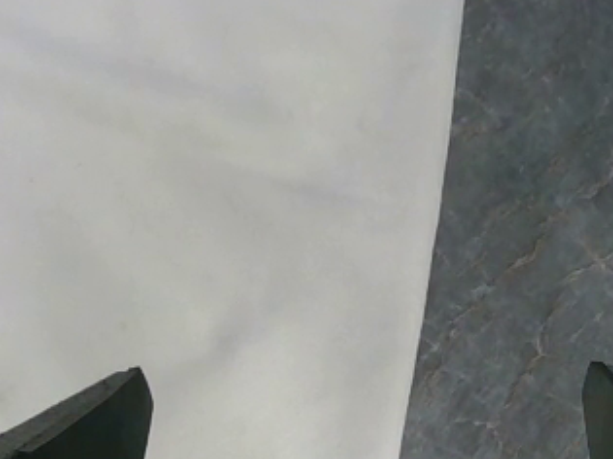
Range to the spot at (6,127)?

About 36.0 cm.

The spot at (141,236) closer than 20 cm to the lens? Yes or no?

no

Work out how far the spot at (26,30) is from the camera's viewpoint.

37.1 cm, roughly.

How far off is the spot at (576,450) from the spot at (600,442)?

I'd say 31.0 cm.

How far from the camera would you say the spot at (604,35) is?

Approximately 47.7 cm.

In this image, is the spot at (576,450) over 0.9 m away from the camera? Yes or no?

no

